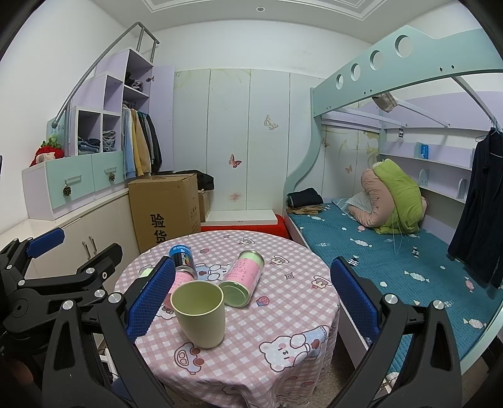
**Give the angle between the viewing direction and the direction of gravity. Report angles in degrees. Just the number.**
74

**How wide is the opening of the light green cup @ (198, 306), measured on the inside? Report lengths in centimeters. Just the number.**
7

